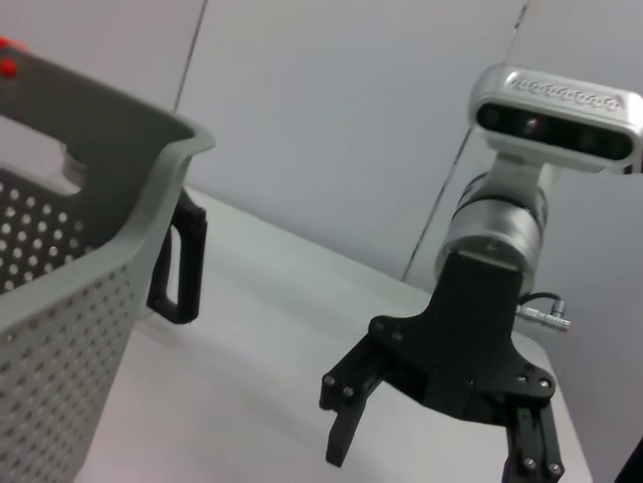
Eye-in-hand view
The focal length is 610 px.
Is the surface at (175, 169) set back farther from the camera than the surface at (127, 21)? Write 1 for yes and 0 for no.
0
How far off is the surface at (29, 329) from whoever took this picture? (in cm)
18.2 centimetres from the camera.
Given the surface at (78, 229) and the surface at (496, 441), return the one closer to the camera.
That's the surface at (78, 229).
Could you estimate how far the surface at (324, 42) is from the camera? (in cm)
78.8 centimetres, roughly.
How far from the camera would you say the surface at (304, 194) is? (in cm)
Roughly 84.5 centimetres from the viewpoint.
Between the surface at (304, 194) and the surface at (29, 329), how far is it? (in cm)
My estimate is 67.4 centimetres.
